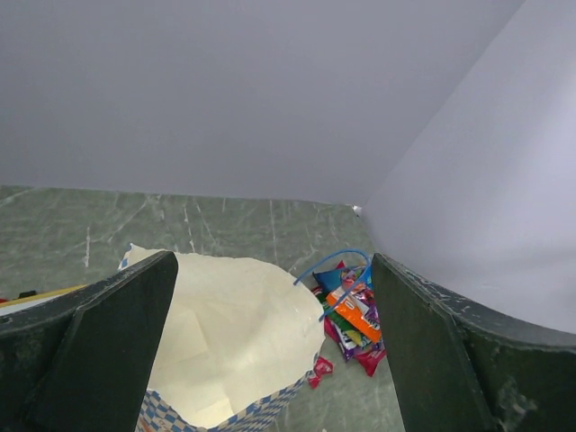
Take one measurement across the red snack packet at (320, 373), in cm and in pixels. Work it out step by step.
Real size ≈ 6.4 cm
Opposite edges: (314, 388), (327, 360)
Size in the image = √((327 − 314)² + (388 − 360)²) = 31 px
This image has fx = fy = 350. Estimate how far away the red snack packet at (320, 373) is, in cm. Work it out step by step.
Depth = focal length × real size ÷ size in the image = 350 × 6.4 ÷ 31 = 72.3 cm
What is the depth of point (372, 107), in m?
0.936
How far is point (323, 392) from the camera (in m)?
0.726
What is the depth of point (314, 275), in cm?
86.0
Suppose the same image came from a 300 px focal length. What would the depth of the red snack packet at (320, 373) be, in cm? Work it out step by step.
Depth = focal length × real size ÷ size in the image = 300 × 6.4 ÷ 31 = 61.9 cm
